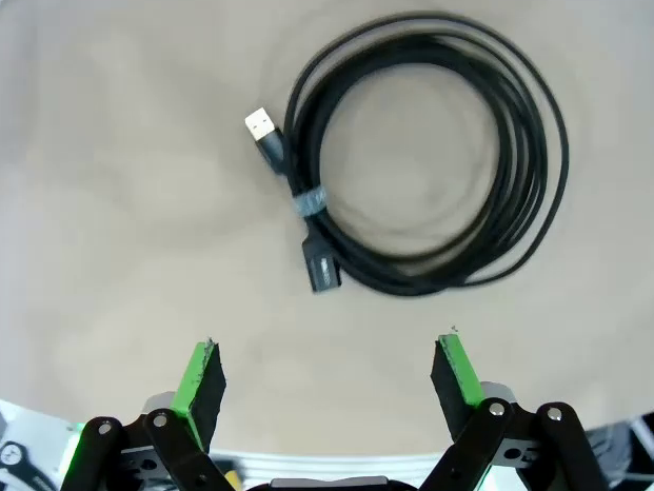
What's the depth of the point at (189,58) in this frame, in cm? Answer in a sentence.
Looking through the camera, the point at (189,58) is about 17.6 cm away.
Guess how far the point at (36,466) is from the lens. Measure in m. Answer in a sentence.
The range from the camera to the point at (36,466) is 0.368 m.
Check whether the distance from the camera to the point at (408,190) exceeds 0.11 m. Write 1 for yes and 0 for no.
1
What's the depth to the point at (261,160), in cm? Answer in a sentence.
From the lens, the point at (261,160) is about 20.2 cm away.
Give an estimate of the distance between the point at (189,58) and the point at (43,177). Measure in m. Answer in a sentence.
The Euclidean distance from the point at (189,58) to the point at (43,177) measures 0.121 m.
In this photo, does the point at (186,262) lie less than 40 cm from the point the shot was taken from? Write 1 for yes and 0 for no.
1
